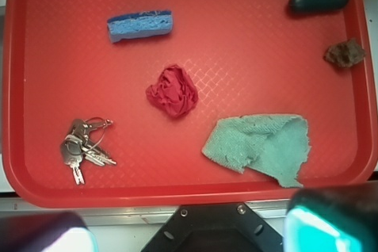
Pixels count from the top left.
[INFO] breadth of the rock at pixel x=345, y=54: 41 millimetres.
